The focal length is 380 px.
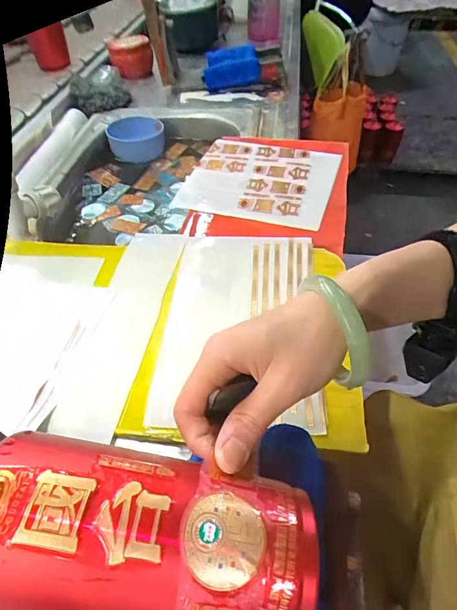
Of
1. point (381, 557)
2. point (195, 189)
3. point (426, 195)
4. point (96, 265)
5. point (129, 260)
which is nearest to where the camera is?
point (381, 557)

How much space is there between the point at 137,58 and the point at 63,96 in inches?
10.97

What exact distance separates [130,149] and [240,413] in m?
0.683

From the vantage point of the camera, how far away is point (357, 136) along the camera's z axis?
112.9 centimetres

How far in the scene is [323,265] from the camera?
0.437 m

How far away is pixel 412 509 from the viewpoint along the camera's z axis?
0.356m

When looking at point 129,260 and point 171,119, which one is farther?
point 171,119

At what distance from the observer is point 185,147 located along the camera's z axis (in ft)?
2.520

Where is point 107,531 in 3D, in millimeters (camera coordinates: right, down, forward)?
(-53, 100, 168)

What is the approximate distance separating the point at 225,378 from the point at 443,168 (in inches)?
90.30

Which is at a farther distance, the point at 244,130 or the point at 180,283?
the point at 244,130

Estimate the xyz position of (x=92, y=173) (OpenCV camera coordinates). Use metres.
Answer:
(-0.256, -0.248, 0.719)

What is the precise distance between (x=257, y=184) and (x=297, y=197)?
68 millimetres

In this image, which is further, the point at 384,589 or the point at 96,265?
the point at 96,265

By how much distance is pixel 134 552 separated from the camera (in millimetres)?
165

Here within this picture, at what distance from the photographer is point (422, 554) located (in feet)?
1.076

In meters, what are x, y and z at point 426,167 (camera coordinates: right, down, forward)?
(1.058, -0.736, 2.037)

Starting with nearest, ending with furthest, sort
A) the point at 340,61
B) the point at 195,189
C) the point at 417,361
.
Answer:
the point at 417,361 < the point at 195,189 < the point at 340,61

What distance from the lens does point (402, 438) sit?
40.3 centimetres

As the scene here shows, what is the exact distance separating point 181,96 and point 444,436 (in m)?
0.830

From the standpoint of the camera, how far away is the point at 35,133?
0.664 metres

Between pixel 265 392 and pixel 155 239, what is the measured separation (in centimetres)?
29.3

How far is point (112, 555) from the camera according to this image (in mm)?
164
